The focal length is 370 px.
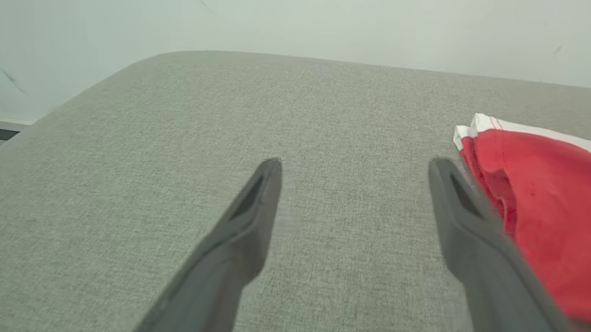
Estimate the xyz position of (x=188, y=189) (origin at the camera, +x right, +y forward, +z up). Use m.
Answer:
(-0.072, 0.267, -0.016)

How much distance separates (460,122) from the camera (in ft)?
1.023

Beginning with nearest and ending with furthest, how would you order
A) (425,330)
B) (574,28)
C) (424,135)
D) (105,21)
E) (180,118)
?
1. (425,330)
2. (424,135)
3. (180,118)
4. (574,28)
5. (105,21)

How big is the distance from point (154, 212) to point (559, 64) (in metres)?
0.653

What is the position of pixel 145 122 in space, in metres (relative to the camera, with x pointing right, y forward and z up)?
(-0.131, 0.345, 0.039)

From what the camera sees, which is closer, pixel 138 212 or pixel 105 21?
pixel 138 212

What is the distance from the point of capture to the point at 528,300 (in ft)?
0.197

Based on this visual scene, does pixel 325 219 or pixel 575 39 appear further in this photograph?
pixel 575 39

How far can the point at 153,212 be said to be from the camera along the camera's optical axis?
0.254 metres

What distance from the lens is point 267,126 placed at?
1.051 feet

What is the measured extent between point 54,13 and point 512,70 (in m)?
0.840

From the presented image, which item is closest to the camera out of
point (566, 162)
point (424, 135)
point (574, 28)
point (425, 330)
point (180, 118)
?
point (425, 330)

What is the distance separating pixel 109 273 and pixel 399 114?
0.824 ft

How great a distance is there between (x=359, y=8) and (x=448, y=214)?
0.586 m

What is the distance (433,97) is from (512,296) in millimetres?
325

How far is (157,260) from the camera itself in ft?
0.737

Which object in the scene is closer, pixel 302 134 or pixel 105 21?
pixel 302 134

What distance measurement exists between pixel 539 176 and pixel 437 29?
1.456 feet

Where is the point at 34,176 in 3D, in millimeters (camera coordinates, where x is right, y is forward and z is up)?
(-194, 299, -8)

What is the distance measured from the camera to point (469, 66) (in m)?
0.599

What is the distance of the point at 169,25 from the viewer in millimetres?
685

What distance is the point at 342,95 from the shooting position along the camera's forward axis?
36.4 centimetres

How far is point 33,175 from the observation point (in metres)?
0.300
